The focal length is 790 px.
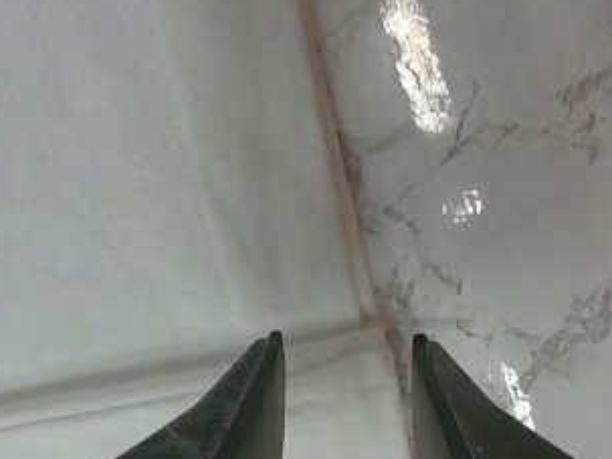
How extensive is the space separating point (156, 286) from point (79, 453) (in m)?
0.047

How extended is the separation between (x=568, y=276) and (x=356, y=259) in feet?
0.152

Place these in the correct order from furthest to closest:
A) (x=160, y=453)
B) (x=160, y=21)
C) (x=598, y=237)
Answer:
1. (x=598, y=237)
2. (x=160, y=21)
3. (x=160, y=453)

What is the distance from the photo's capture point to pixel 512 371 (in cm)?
17.6

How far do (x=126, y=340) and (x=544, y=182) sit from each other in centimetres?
9.1

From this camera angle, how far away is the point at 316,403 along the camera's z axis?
17.6 cm

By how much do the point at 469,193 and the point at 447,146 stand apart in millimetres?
11

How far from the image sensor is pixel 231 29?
0.139 meters

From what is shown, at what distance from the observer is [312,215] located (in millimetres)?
155

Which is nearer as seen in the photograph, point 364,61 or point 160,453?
point 160,453

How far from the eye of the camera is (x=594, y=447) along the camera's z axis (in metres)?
0.189

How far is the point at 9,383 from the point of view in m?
0.168

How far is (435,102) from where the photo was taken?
0.482ft

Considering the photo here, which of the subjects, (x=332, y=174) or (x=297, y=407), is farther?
(x=297, y=407)

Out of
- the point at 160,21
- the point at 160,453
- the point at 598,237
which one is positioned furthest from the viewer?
the point at 598,237

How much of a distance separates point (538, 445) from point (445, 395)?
21 millimetres

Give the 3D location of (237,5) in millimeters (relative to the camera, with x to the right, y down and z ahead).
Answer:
(-12, -38, 137)

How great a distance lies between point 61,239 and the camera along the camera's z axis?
0.154 meters

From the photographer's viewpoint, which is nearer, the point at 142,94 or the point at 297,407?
the point at 142,94

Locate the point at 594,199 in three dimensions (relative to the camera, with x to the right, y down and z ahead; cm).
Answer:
(5.9, -0.6, 15.8)

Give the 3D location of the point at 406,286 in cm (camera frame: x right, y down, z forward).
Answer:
(2.1, 1.2, 16.4)

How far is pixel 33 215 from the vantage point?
15.2 centimetres
